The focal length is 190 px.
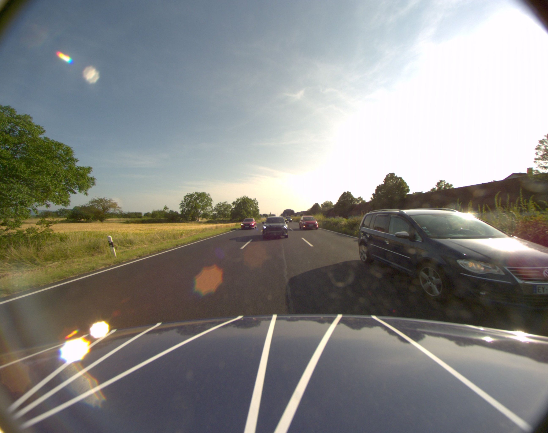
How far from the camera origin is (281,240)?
13.3m

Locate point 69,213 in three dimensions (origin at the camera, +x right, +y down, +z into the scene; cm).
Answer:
(-7135, -163, 6671)

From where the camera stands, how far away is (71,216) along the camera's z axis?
66.3 metres

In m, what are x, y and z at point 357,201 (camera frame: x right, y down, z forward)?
(31.30, -6.58, 72.81)

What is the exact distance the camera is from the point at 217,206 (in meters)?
76.2

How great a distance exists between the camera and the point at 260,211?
68735 mm

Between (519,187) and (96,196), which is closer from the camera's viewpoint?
(519,187)

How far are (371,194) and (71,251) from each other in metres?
48.7

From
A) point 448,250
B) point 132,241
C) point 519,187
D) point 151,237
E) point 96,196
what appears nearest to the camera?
point 448,250

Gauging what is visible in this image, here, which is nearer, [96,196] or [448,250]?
[448,250]

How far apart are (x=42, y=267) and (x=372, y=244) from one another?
12929 millimetres

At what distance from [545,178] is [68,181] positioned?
46.5m

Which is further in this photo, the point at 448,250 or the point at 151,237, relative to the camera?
the point at 151,237

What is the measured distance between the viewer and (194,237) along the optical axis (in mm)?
18030

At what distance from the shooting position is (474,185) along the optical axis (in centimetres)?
2804

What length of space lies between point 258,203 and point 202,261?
197ft

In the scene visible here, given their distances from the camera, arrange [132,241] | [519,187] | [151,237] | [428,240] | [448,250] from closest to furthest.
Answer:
[448,250]
[428,240]
[132,241]
[151,237]
[519,187]

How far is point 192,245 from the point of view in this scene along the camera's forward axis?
12297 millimetres

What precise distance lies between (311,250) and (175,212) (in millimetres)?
67825

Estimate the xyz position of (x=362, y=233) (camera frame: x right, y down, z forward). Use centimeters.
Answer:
(268, 47, 588)

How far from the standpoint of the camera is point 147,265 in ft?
23.8

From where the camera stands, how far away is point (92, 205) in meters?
60.8

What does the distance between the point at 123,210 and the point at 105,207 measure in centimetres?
495
